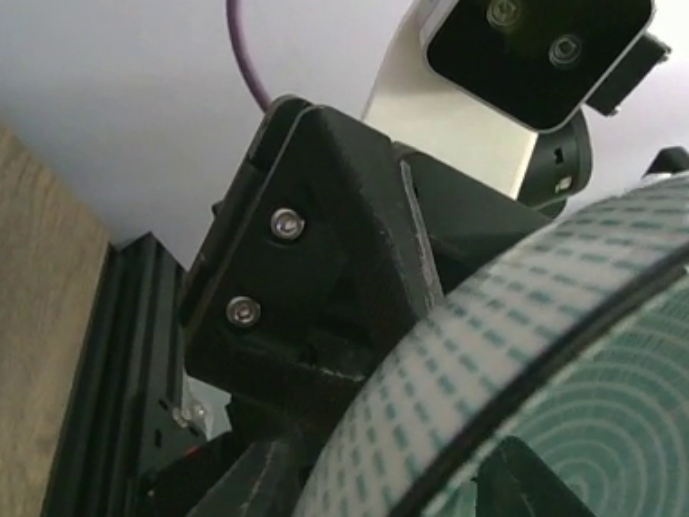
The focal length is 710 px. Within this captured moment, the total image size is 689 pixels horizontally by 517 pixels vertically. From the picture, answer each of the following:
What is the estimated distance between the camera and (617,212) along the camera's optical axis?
0.068m

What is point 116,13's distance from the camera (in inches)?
23.05

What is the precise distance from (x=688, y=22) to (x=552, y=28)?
629 mm

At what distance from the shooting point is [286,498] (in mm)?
87

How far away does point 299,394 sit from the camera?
0.435 feet

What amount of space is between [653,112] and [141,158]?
53.2 centimetres

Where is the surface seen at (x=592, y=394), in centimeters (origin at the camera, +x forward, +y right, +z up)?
(11.6, 4.1, -2.3)

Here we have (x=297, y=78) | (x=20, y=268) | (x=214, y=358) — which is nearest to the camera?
(x=214, y=358)

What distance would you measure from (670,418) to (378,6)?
56.1cm

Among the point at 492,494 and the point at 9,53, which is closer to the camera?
the point at 492,494

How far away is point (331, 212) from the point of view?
0.445ft

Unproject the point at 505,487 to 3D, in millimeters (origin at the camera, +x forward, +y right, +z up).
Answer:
(78, 18, -25)

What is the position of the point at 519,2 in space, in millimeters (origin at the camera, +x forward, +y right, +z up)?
(162, 41, 60)

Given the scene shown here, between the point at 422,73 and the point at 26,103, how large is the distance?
0.512 metres

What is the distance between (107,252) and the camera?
25.23 inches

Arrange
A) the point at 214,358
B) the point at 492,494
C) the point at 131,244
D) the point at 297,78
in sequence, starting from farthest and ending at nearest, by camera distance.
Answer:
the point at 131,244
the point at 297,78
the point at 214,358
the point at 492,494

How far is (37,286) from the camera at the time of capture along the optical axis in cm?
49.2

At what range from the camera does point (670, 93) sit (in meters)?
0.733

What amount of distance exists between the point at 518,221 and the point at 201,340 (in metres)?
0.080

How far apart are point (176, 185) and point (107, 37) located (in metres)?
0.148

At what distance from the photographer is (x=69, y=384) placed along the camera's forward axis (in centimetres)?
46.6

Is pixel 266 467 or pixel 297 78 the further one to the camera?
pixel 297 78

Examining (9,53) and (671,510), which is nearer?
(671,510)
